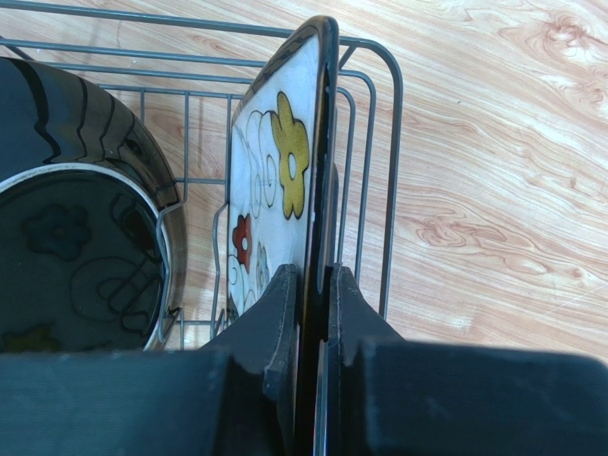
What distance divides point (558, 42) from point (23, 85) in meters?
0.380

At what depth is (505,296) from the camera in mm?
365

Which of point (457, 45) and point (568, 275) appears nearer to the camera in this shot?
point (457, 45)

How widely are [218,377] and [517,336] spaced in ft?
1.331

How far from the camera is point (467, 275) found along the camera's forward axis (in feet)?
1.174

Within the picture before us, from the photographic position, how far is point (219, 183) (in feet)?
1.063

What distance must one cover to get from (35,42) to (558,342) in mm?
503

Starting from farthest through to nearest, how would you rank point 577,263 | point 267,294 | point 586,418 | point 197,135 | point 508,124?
point 577,263, point 508,124, point 197,135, point 267,294, point 586,418

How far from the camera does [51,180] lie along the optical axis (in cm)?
17.9

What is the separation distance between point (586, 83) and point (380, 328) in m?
0.368

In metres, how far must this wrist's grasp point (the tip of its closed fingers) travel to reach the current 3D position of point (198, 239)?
0.199

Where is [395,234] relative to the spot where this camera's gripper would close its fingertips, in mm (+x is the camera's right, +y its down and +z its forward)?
(76, -12, 195)

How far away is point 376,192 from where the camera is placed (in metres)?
0.337

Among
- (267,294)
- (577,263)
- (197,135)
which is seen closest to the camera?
(267,294)

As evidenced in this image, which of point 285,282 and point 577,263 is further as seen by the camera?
point 577,263

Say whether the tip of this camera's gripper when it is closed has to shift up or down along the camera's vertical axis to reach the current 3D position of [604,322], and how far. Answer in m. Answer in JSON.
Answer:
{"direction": "down", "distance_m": 0.073}

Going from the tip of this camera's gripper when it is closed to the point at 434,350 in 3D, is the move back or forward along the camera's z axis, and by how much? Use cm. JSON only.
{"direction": "back", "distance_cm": 11.6}

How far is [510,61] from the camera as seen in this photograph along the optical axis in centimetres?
33.1

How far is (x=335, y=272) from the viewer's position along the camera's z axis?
0.424ft

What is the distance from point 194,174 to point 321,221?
229mm

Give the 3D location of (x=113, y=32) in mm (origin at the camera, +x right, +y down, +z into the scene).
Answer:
(-139, -143, 298)

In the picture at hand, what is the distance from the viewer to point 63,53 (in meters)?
0.297

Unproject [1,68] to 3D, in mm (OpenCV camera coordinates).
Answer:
(-132, -70, 178)

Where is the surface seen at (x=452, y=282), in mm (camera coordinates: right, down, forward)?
(131, 48, 357)

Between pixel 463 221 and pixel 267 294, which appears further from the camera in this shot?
pixel 463 221

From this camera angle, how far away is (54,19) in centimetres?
29.3

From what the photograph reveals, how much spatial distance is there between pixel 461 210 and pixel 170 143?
245mm
